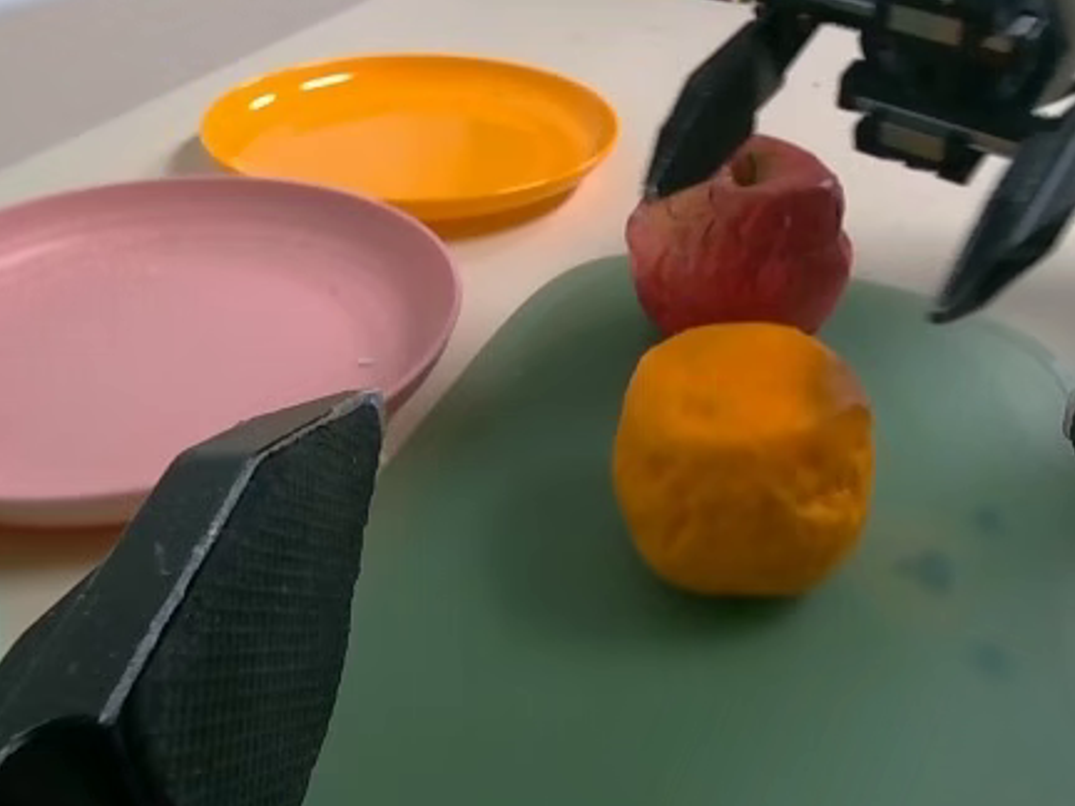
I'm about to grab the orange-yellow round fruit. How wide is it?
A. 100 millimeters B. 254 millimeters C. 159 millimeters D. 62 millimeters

D

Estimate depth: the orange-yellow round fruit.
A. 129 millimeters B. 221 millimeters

B

